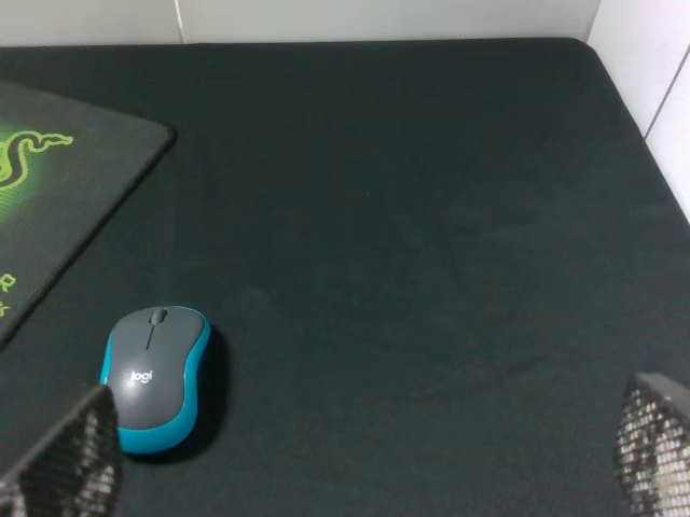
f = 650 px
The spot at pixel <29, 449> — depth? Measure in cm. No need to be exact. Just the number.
9
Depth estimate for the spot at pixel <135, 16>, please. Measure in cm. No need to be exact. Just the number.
61
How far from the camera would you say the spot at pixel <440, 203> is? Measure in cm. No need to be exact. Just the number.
50
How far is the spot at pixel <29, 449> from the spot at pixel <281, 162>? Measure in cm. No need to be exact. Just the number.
45
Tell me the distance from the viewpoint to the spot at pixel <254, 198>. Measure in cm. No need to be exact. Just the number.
50
